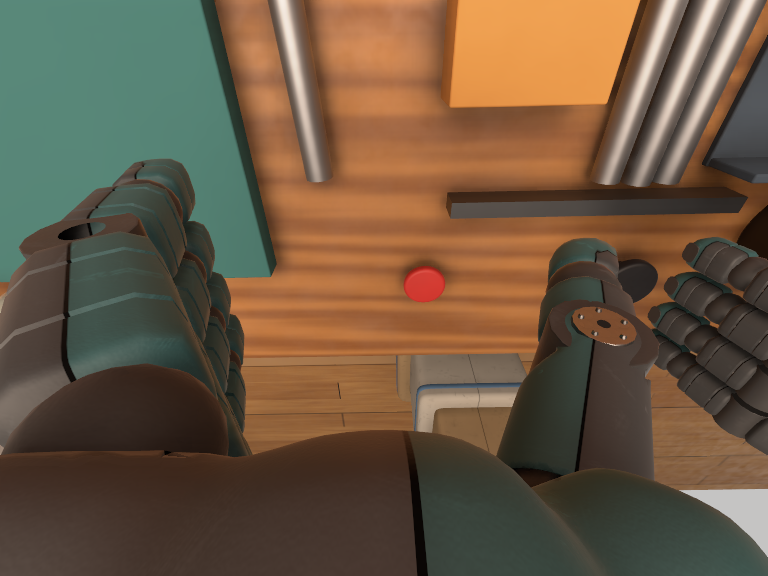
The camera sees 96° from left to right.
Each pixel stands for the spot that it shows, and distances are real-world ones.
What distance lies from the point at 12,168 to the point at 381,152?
33.1 cm

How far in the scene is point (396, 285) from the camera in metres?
0.422

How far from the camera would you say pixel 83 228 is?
9.2 centimetres

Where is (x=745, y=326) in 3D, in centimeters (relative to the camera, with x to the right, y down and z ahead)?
(22.5, 2.4, 21.5)

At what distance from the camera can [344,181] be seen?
1.134 ft

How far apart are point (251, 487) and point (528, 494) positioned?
0.026 meters

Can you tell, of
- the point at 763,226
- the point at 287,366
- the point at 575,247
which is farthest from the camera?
the point at 287,366

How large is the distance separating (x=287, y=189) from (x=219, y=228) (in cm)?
7.8

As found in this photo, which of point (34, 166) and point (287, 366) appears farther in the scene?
point (287, 366)

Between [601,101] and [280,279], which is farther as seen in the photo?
[280,279]

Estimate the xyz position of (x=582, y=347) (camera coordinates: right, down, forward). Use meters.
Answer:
(0.059, 0.018, 0.103)

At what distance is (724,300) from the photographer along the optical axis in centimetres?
22.9

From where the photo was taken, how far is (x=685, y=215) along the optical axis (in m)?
0.370

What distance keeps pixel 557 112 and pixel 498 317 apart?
0.243 metres

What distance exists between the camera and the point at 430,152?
330 mm

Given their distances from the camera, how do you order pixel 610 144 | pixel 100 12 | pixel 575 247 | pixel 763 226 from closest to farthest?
pixel 575 247 < pixel 100 12 < pixel 610 144 < pixel 763 226

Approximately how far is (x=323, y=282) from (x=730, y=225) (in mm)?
457

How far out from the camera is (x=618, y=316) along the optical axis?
11.2 centimetres

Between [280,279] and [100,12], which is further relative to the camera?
[280,279]

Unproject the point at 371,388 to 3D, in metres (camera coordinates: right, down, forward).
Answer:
(-0.064, 0.513, 1.764)

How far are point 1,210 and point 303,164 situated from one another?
0.296 metres

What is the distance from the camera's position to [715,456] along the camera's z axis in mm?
2186

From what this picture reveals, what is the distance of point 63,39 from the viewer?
9.99 inches
